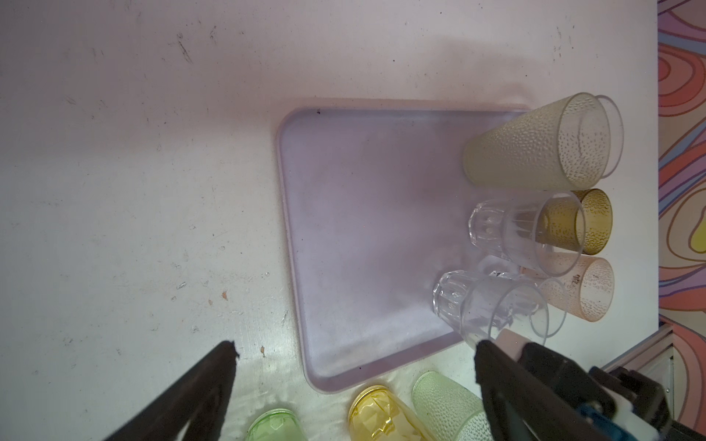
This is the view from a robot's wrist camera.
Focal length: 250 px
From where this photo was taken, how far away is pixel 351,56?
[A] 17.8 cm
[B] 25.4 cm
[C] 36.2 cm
[B]
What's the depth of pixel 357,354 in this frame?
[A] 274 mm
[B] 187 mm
[A]
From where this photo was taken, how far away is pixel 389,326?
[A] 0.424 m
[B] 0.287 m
[B]
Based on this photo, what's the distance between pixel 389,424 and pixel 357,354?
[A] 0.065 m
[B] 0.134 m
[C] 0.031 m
[A]
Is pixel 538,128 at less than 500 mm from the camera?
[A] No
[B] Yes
[B]
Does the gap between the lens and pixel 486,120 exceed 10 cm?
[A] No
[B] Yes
[B]
